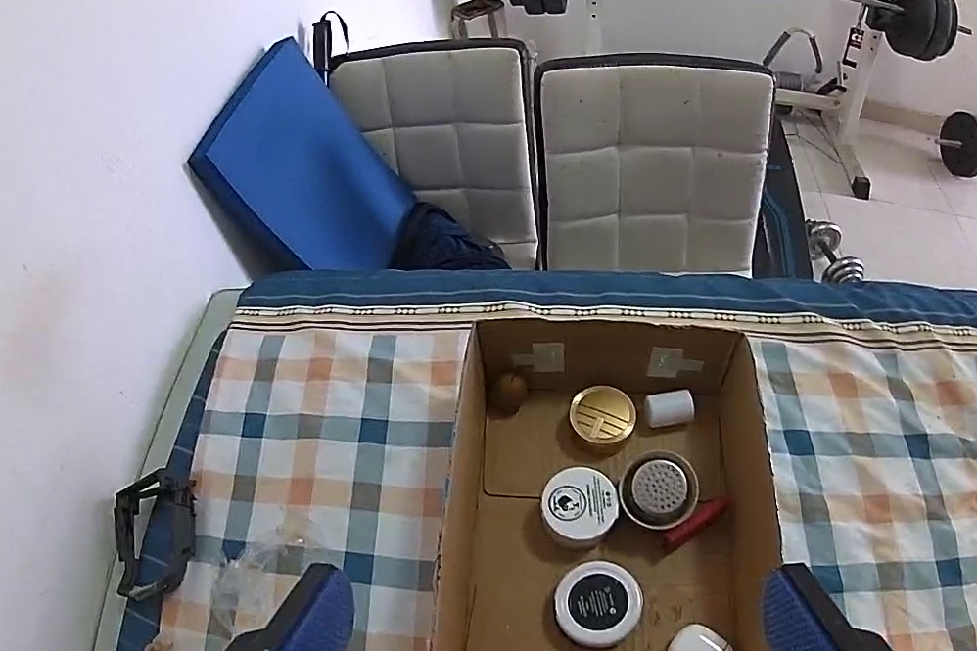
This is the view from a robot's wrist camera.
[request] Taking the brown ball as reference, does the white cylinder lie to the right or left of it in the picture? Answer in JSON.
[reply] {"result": "right"}
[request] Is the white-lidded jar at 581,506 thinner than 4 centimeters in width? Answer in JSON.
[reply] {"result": false}
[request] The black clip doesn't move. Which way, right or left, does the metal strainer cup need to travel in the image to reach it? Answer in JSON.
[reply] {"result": "left"}
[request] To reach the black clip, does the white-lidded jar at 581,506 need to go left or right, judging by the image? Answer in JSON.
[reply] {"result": "left"}
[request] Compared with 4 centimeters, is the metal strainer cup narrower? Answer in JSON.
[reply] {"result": false}
